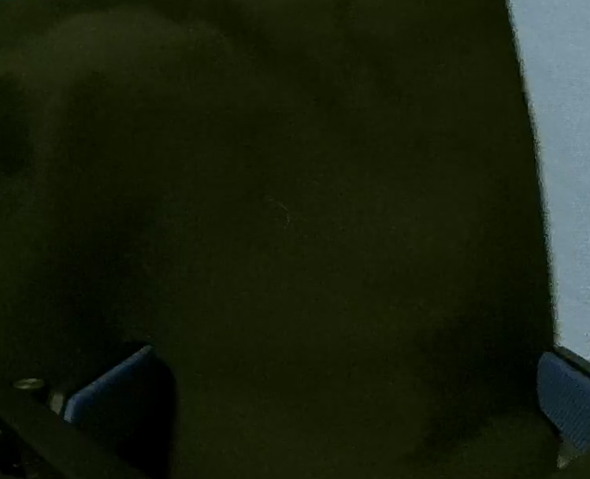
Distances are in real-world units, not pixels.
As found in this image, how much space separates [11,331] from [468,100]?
156 mm

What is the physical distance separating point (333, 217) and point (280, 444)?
2.42 inches

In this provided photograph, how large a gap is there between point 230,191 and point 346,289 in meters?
0.044

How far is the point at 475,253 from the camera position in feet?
0.497

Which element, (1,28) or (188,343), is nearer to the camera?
(188,343)

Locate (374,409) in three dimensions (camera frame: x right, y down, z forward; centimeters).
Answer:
(1.8, 4.0, 13.3)

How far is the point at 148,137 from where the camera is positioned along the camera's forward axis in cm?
18.4

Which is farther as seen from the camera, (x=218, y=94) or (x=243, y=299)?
(x=218, y=94)

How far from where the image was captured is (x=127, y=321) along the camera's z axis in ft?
0.495

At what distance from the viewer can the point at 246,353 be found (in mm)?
144

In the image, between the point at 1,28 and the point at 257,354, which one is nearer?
the point at 257,354

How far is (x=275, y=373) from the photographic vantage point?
14.1 centimetres

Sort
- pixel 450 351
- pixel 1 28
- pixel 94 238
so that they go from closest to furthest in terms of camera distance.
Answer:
pixel 450 351
pixel 94 238
pixel 1 28

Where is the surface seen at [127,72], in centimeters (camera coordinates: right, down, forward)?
(-5.9, -5.7, 19.2)

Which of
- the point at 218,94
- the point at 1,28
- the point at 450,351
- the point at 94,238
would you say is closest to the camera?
the point at 450,351

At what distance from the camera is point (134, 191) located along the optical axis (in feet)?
0.555

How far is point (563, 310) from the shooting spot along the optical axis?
0.152m

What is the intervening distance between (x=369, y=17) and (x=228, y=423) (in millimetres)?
144

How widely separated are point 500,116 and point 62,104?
0.146 m

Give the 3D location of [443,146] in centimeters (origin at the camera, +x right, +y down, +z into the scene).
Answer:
(4.4, -2.8, 17.1)

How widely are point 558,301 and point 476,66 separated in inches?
3.27

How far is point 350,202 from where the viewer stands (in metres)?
0.160

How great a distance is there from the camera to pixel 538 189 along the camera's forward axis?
0.160 meters
